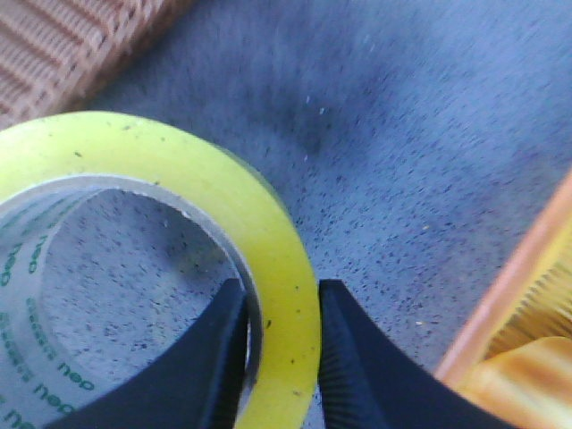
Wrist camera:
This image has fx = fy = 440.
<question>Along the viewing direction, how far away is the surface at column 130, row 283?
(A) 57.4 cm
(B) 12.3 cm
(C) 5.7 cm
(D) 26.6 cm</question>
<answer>D</answer>
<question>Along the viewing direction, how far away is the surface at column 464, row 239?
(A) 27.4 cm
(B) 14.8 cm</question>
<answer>A</answer>
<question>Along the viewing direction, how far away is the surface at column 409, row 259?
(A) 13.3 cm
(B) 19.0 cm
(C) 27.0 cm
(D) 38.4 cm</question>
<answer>C</answer>
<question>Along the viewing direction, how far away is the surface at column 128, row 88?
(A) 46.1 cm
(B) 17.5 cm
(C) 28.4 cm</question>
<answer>C</answer>
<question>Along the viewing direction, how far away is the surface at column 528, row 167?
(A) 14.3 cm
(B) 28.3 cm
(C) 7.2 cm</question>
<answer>B</answer>
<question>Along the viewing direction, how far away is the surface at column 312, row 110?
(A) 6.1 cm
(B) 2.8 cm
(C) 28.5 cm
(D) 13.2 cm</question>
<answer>C</answer>
